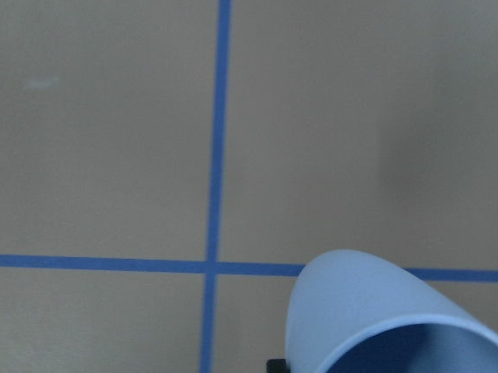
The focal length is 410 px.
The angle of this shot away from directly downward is 6 degrees.
